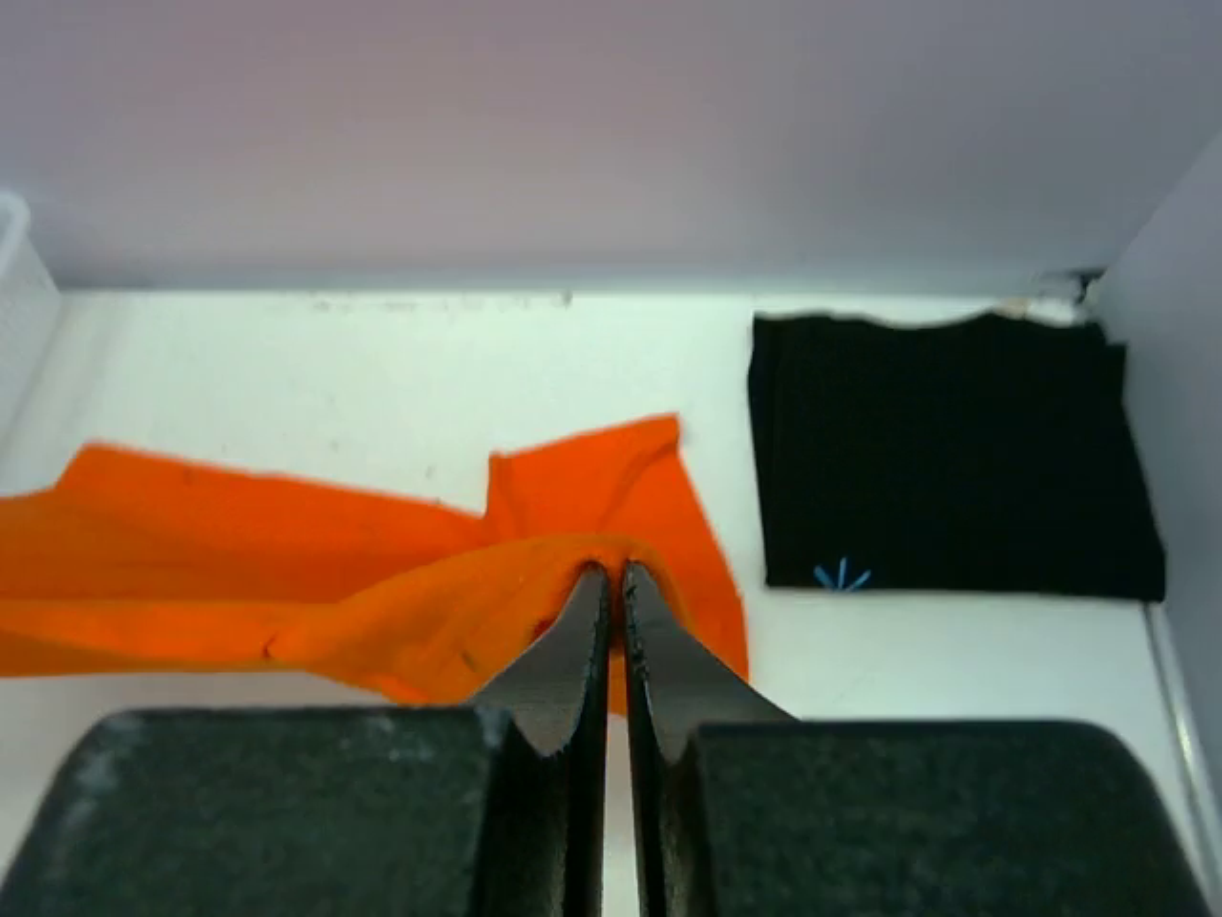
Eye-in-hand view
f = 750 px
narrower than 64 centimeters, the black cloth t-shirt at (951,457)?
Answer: Yes
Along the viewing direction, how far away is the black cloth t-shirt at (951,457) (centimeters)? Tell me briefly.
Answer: The camera is separated from the black cloth t-shirt at (951,457) by 57.7 centimeters.
